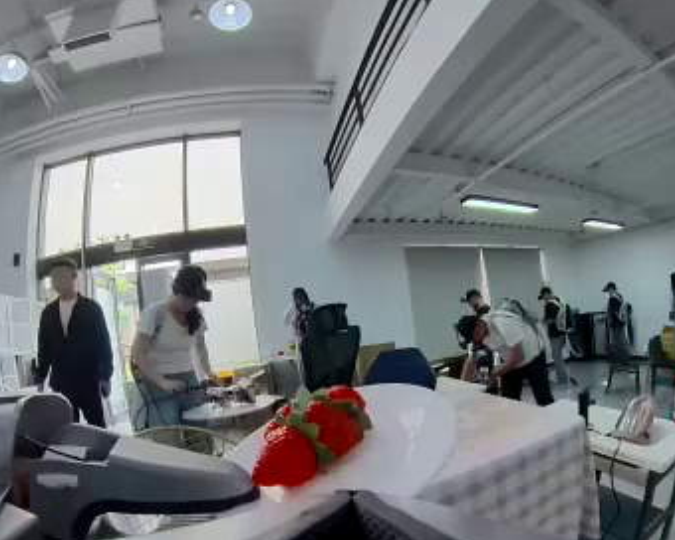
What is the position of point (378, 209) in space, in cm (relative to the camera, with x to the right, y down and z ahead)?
(57.9, -88.3, 439.6)

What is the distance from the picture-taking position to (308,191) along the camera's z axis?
470.9cm

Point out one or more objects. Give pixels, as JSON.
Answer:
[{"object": "plate", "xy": [405, 431]}]

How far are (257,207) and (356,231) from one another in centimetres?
152.5

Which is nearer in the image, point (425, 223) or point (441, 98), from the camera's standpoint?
point (441, 98)

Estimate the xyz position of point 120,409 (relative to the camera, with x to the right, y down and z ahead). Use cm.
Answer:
(-346.8, 199.5, 378.7)

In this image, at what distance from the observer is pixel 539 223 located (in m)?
4.73

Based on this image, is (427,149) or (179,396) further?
(427,149)

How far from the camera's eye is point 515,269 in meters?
5.29

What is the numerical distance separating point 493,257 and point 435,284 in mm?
1365

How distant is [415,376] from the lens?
1.62 m

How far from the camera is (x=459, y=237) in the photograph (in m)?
5.17

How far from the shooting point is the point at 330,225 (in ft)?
14.02

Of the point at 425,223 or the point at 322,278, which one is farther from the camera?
the point at 425,223

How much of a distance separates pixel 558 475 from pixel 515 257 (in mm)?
5637

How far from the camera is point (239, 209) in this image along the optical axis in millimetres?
4704

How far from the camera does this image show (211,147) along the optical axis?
485.6 cm

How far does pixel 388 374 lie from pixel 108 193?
5135mm
